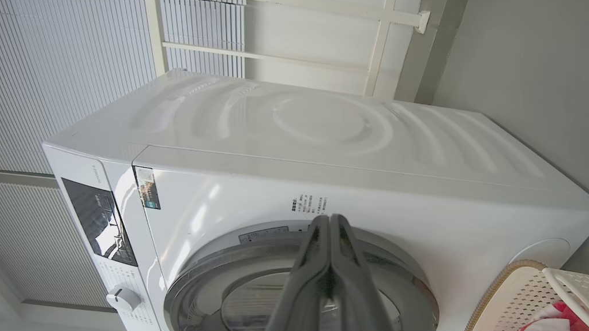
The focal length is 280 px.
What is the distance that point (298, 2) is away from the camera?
0.934 metres

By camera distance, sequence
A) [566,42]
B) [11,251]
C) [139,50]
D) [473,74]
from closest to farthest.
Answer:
[566,42], [473,74], [139,50], [11,251]

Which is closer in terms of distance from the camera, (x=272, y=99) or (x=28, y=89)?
(x=272, y=99)

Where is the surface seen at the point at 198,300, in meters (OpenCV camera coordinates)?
(-0.148, 0.210, 0.444)

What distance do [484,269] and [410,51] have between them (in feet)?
2.674

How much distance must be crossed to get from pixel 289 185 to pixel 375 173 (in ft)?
0.391

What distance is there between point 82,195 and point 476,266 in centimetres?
56.5

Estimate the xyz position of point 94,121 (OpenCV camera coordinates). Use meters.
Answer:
(-0.283, -0.062, 0.426)

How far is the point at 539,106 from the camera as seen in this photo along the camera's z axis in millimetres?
507

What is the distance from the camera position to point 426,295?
401mm

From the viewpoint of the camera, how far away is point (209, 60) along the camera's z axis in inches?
43.35

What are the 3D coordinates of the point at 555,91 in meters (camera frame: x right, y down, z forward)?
(0.477, -0.137, 0.472)

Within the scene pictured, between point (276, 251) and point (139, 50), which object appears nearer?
point (276, 251)

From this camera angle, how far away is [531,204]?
1.126 feet

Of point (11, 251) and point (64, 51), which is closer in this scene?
point (64, 51)

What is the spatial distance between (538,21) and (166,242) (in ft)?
2.598

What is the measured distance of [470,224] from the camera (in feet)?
1.180

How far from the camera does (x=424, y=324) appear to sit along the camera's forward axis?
1.438 ft

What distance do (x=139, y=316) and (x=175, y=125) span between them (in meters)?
0.348

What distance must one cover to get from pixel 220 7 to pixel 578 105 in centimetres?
102.9

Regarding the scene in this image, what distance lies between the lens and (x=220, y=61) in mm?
1099

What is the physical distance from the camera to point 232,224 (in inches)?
15.09

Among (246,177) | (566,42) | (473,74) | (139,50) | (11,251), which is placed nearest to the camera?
(246,177)
